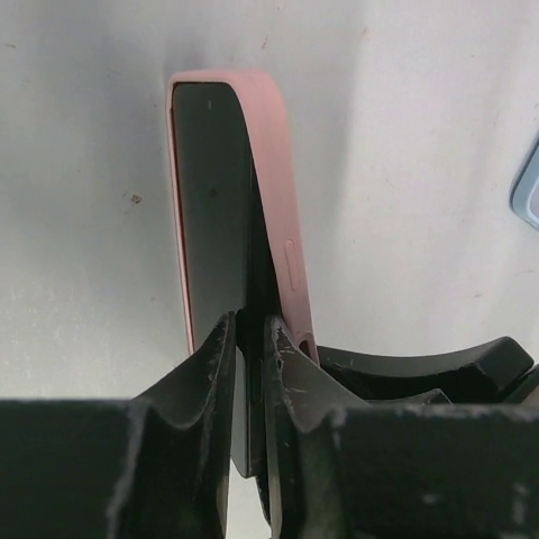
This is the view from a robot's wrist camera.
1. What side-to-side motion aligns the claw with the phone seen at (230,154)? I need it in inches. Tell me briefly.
0.2 inches to the left, approximately.
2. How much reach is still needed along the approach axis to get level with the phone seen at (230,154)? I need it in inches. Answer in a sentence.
The phone seen at (230,154) is 1.2 inches ahead.
